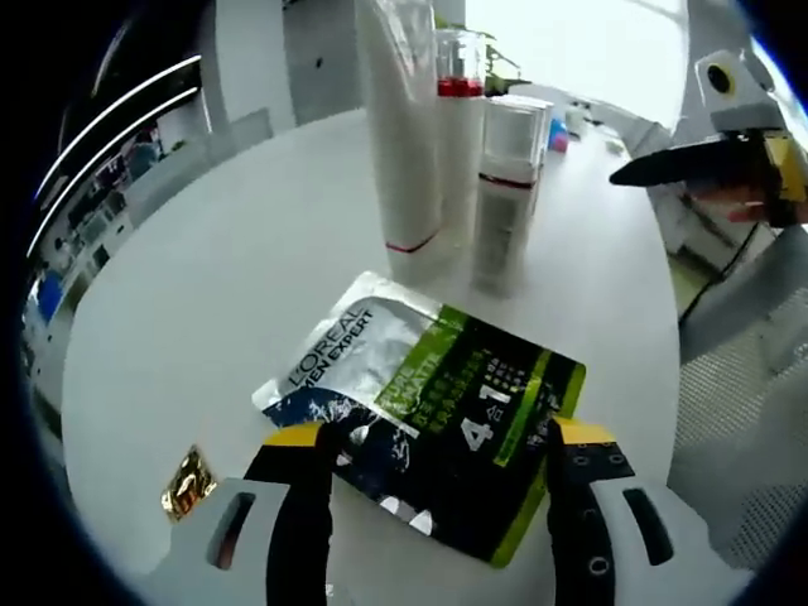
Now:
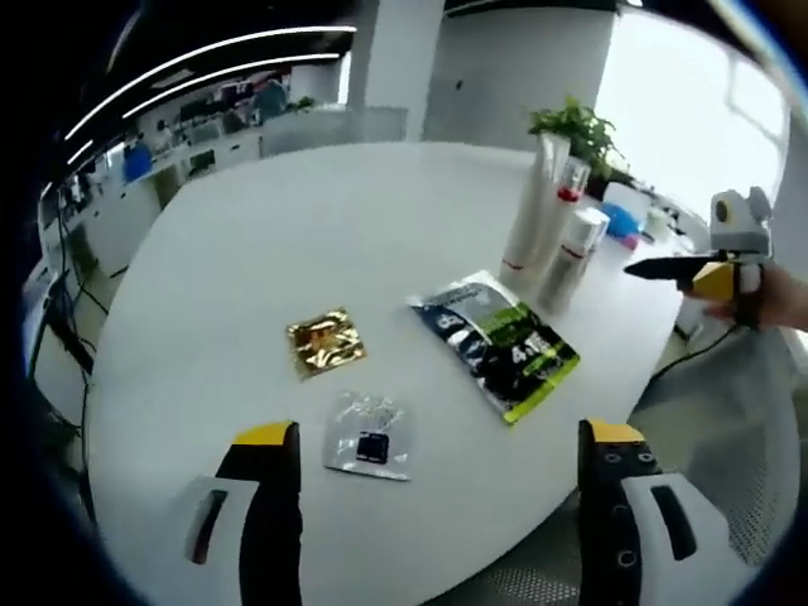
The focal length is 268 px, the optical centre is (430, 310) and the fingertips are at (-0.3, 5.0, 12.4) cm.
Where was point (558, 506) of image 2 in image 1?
out of view
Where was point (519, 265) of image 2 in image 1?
[416, 244]
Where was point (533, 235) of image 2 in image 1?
[421, 181]
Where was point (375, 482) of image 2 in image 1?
out of view
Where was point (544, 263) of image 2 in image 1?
[462, 218]
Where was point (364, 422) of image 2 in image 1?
out of view
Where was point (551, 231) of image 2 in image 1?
[452, 159]
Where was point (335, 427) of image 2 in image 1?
out of view
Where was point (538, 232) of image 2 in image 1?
[429, 171]
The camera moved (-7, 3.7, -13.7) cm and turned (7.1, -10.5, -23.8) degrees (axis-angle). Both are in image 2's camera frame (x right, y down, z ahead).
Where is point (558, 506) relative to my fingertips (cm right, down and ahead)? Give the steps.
Match in image 1: out of view, so can't triangulate
Depth ≈ 14.4 cm
Right of the camera ≈ 9.7 cm
Down from the camera ≈ 14.8 cm
Offset = (right, down, depth) - fingertips = (9.7, 14.8, 14.4) - (-0.3, 5.0, 12.4) = (10.0, 9.8, 2.0) cm
Between the fingers? no
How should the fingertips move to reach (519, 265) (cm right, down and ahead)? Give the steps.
Match in image 1: (416, 244)
Lens distortion: too large to triangulate
Depth ≈ 29.4 cm
Right of the camera ≈ 10.2 cm
Down from the camera ≈ -5.1 cm
Offset = (right, down, depth) - fingertips = (10.2, -5.1, 29.4) - (-0.3, 5.0, 12.4) = (10.5, -10.1, 17.0) cm
Between the fingers? no
